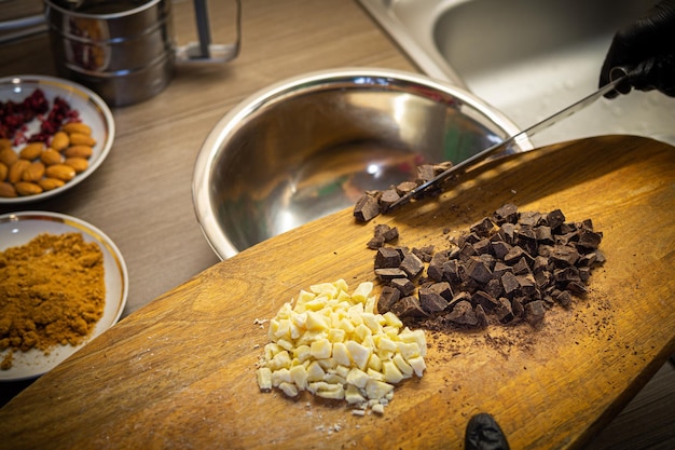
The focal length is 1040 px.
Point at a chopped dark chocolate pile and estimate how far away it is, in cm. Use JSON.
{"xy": [490, 271], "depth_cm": 67.7}
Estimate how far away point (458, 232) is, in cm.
72.3
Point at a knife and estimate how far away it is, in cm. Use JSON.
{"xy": [505, 144], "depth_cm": 75.2}
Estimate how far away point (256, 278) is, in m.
0.692
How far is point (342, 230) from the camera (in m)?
0.726
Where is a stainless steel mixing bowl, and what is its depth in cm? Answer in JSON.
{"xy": [328, 149], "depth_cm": 85.6}
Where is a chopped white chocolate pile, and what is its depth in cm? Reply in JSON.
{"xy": [340, 349], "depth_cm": 63.0}
